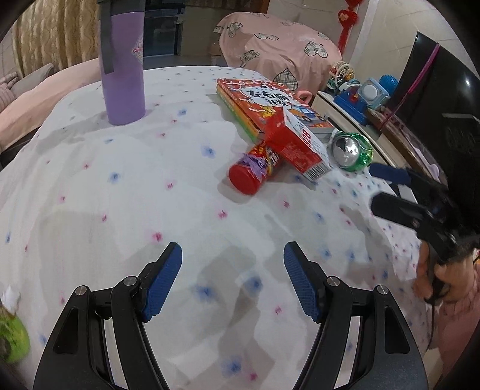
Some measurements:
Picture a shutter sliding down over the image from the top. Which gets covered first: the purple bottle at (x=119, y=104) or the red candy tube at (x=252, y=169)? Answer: the purple bottle
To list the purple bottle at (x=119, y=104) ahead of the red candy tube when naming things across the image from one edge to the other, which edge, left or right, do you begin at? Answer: left
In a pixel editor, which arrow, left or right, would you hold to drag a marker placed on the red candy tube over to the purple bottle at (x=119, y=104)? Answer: left
